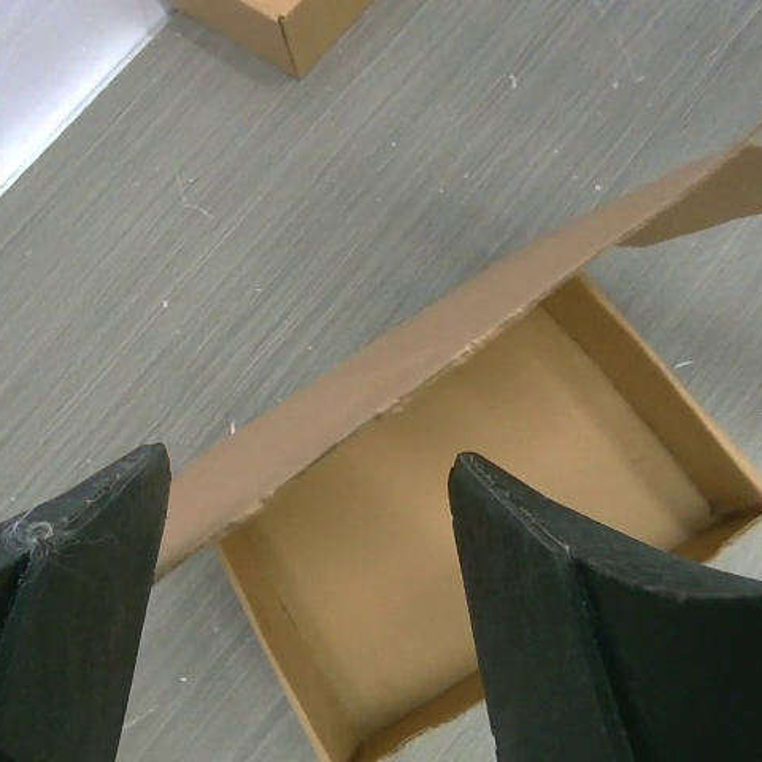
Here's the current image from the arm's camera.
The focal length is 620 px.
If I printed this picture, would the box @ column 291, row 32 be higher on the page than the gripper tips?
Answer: Yes.
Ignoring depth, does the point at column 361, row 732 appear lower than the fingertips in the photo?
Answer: Yes.
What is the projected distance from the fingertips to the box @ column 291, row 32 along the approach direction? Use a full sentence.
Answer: In the pointing direction, the distance still to close between the jaws and the box @ column 291, row 32 is 0.431 metres.
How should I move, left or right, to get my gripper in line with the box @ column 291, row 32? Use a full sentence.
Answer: From the hand's current position, the box @ column 291, row 32 is to the left.
